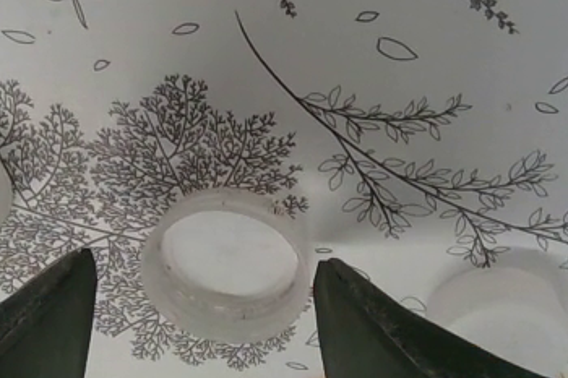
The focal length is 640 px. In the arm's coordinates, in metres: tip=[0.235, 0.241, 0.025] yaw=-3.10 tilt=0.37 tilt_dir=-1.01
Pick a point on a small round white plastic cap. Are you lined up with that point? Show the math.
Small round white plastic cap: pixel (224, 260)
Where the gripper would land: (213, 237)
Error right in the picture ≈ 0.003 m
Error up in the picture ≈ -0.007 m
Picture right, in the arm's axes = (cos(yaw), sin(yaw)) = (cos(-3.10), sin(-3.10)) = (-0.999, -0.042)
Picture up, in the arm's axes = (-sin(yaw), cos(yaw)) = (0.042, -0.999)
Move = error right * picture right + error up * picture up = 0.003 * (-0.999, -0.042) + (-0.007) * (0.042, -0.999) = (-0.003, 0.007) m
Goal = tip + move = (0.235, 0.241) + (-0.003, 0.007) = (0.232, 0.248) m
Length of the move = sqrt((-0.003)^2 + 0.007^2) = 0.008 m
Lined up (within 0.02 m)? 0.008 < 0.02, so yes
